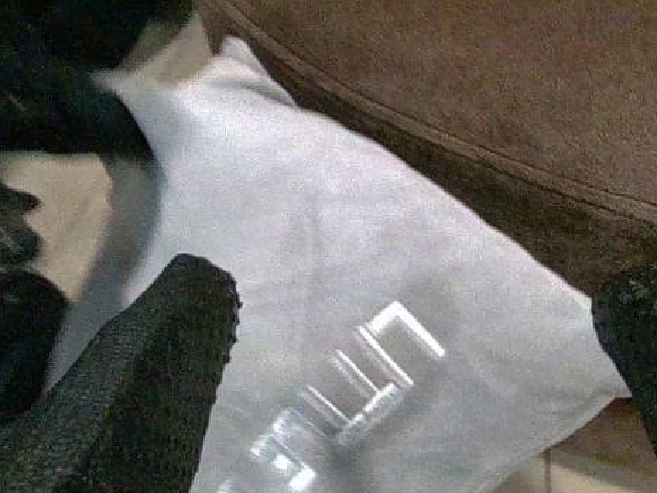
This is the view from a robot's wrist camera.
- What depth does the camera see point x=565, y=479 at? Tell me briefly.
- Maybe 48.7 cm.
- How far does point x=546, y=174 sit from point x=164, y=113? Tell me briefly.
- About 15.8 cm, straight-line.
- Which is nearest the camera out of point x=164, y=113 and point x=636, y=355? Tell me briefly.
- Point x=636, y=355, I think.
